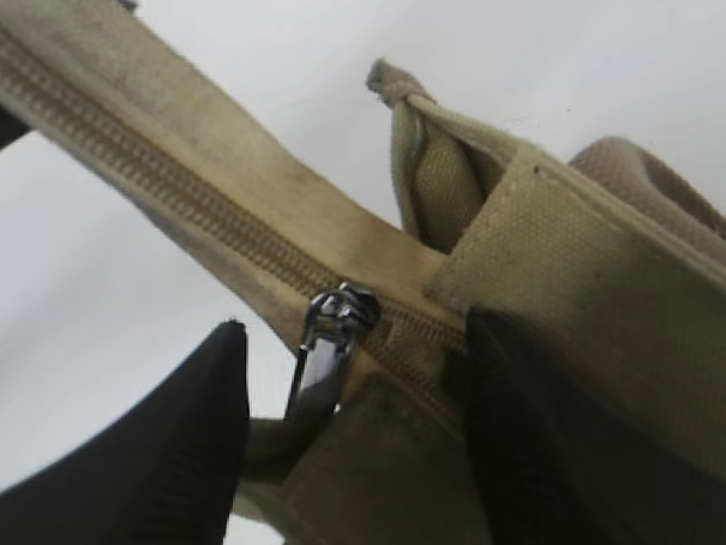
Could you estimate how far the yellow bag @ (600, 303) is from the camera? Answer in a sentence.
=> I'd estimate 0.112 metres.
Depth estimate for the point at (591, 508), please. Answer in a sentence.
=> Its depth is about 0.063 metres.
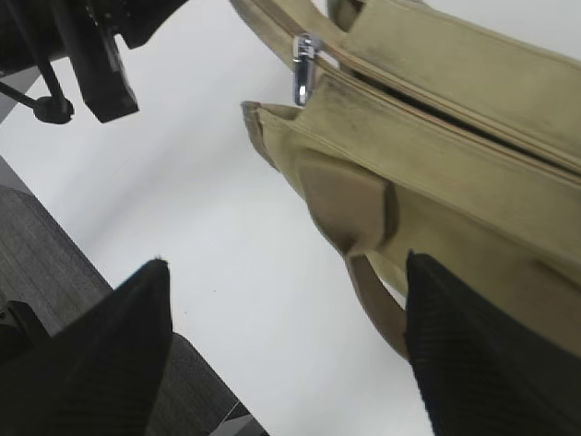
Could you estimate how far the point at (355, 423) is from the camera? Answer in a sentence.
=> I'd estimate 0.372 metres.
Depth estimate for the point at (38, 276), please. Answer in a sentence.
=> Its depth is about 1.426 metres.
